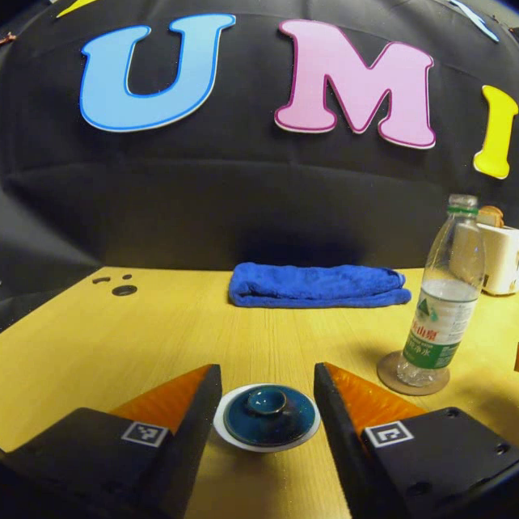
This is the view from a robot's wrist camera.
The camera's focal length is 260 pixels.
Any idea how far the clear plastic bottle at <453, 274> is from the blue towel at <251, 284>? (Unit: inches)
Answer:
13.6 inches.
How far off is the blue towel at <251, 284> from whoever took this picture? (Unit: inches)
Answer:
18.5 inches.
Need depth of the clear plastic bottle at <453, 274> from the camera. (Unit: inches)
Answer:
7.2 inches.
